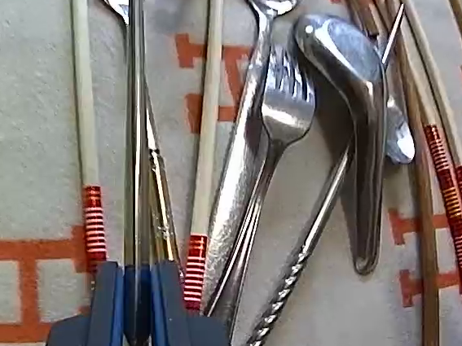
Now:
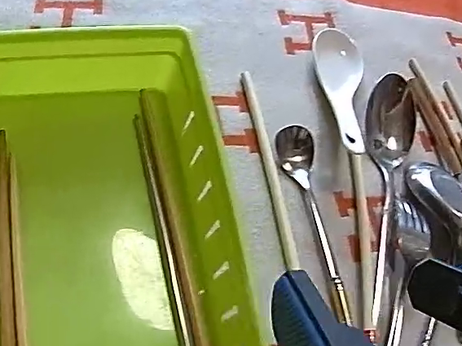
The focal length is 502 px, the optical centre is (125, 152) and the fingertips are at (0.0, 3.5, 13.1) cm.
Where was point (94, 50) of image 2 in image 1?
out of view
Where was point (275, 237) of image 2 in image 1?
[69, 86]
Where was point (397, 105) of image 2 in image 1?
out of view
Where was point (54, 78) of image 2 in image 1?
out of view
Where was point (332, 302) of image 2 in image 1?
[143, 187]
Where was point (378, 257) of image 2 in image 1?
[234, 132]
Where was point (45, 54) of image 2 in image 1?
out of view
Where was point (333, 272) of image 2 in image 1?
[150, 142]
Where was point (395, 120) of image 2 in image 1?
out of view
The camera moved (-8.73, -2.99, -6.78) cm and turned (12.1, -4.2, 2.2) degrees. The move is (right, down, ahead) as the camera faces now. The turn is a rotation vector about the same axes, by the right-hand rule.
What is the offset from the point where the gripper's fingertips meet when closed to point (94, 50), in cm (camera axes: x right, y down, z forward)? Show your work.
Same point in image 1: out of view, so can't triangulate
Estimated depth ~ 26.6 cm
Right of the camera = (x - centre x) * depth / focal length = (94 - 125) * 26.6 / 502 = -1.6 cm
Down from the camera = (y - centre y) * depth / focal length = (50 - 152) * 26.6 / 502 = -5.4 cm
Offset = (right, down, depth) - fingertips = (-1.6, -5.4, 26.6) - (0.0, 3.5, 13.1) = (-1.6, -8.9, 13.5) cm
Between the fingers? no
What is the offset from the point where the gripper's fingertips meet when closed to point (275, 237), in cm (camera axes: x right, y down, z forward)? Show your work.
Same point in image 1: (69, 86)
Lens distortion: small
With the camera's turn undone = (69, 86) rotated by (-12.1, 4.2, -2.2) degrees = (106, 194)
Shift in x = 106 - 275 = -169 px
Pixels from centre = 106 - 125 = -19 px
Depth = (focal length * move right - pixels from centre * move ahead) / shift = (502 * (-8.73) - (-19) * (-6.78)) / (-169) = (-4382.46 - 128.82) / (-169) = -4511.28 / (-169) = 26.7 cm
Right of the camera ~ 8.3 cm
Down from the camera ~ 4.7 cm
Offset = (right, down, depth) - fingertips = (8.3, 4.7, 26.7) - (0.0, 3.5, 13.1) = (8.3, 1.2, 13.6) cm
Between the fingers? no
